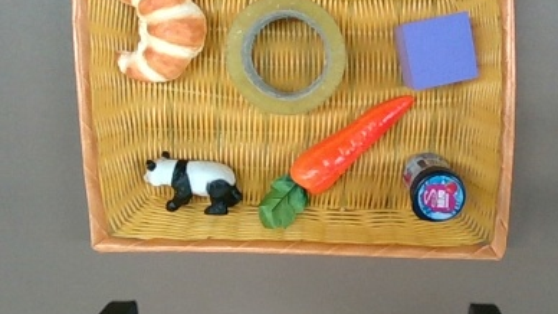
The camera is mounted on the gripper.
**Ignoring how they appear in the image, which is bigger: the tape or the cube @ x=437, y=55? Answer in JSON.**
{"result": "tape"}

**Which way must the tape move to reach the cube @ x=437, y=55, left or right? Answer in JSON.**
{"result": "right"}

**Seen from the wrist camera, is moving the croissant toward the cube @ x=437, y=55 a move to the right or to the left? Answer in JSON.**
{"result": "right"}

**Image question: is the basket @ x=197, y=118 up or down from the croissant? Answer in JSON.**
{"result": "down"}

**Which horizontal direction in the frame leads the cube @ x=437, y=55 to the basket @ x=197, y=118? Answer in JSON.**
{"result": "left"}

